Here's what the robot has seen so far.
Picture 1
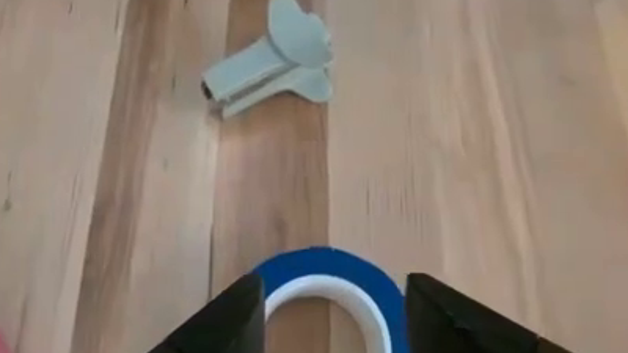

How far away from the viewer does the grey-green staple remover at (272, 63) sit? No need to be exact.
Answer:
Approx. 20 cm.
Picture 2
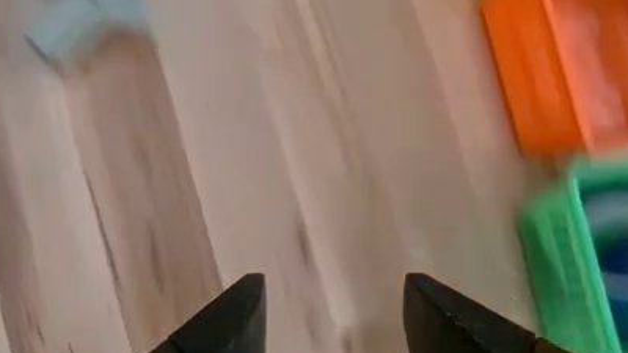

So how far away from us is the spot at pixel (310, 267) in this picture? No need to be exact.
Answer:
Approx. 23 cm.
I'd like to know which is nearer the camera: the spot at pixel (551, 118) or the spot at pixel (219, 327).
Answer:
The spot at pixel (219, 327).
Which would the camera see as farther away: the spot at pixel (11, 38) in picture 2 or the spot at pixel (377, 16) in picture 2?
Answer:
The spot at pixel (377, 16) in picture 2.
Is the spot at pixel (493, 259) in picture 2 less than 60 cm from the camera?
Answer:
Yep.
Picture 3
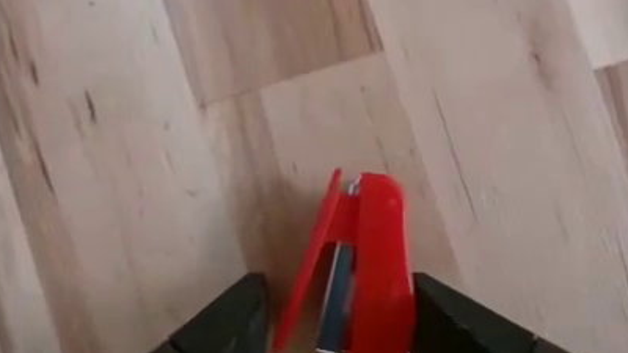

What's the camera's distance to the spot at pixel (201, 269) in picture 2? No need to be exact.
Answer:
Approx. 22 cm.
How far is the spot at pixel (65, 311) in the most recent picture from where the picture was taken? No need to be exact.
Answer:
Approx. 11 cm.
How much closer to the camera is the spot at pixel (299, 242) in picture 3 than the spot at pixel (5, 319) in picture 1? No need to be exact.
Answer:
5 cm.
